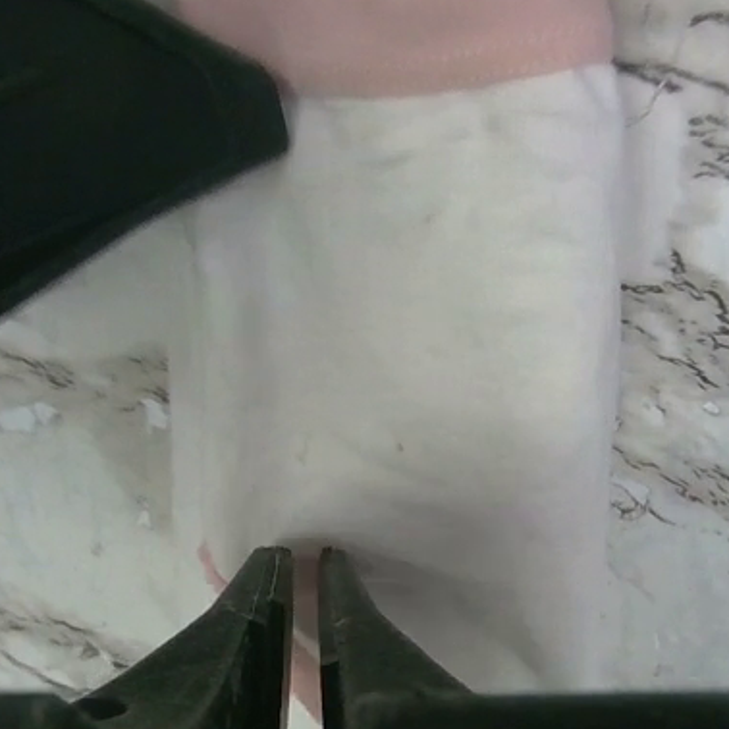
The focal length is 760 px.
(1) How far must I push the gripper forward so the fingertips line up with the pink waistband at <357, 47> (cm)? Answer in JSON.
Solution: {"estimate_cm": 5}
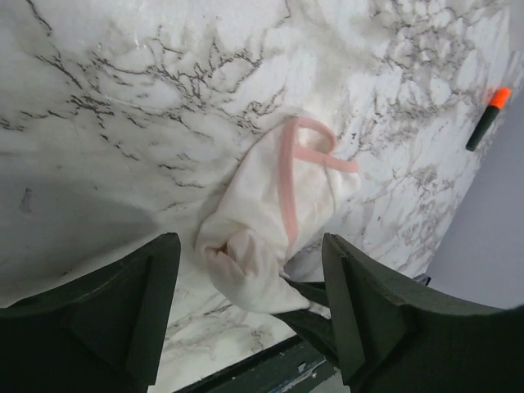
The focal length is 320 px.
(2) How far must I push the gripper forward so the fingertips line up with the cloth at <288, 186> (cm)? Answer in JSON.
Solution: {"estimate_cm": 5}
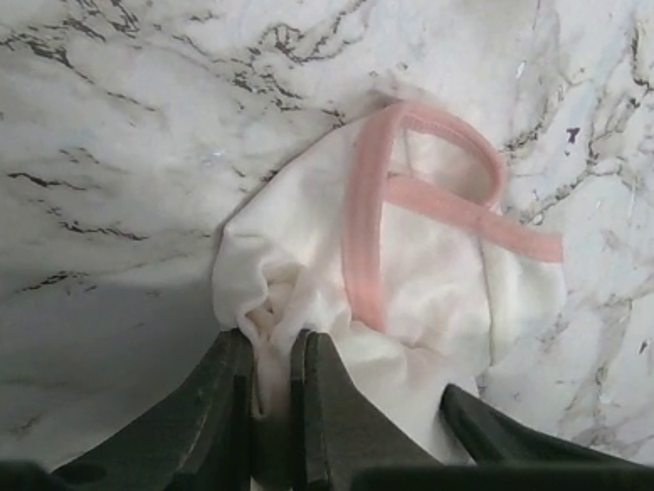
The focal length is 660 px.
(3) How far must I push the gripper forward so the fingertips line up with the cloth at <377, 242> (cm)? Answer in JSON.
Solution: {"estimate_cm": 3}
